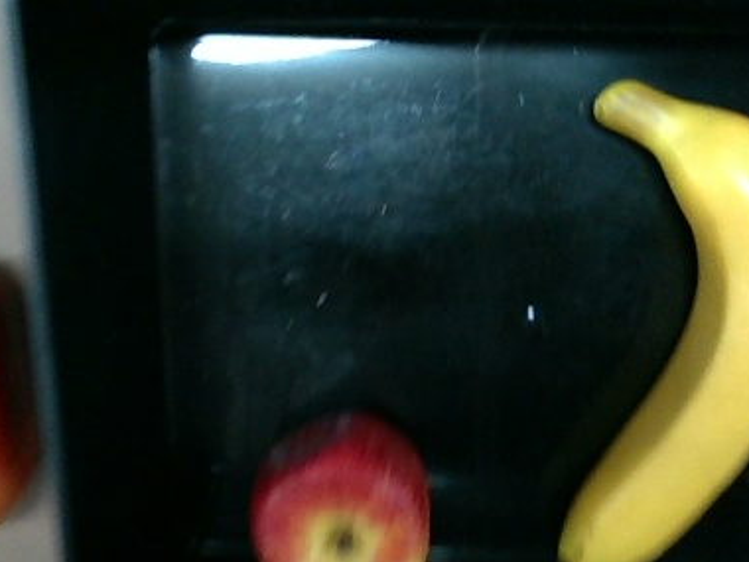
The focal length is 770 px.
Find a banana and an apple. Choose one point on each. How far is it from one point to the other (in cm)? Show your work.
Banana: at (690, 436), depth ≈ 27.6 cm
Apple: at (341, 497), depth ≈ 26.5 cm
Gap across the image ≈ 12.8 cm
Depth gap = 27.6 − 26.5 = 1.1 cm
Straight-line distance = √(gap across the image² + depth gap²) = √(12.8² + 1.1²) = 12.8 cm
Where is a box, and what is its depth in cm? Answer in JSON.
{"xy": [332, 186], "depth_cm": 29.1}
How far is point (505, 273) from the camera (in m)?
0.299
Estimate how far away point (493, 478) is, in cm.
32.5
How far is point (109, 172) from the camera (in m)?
0.248
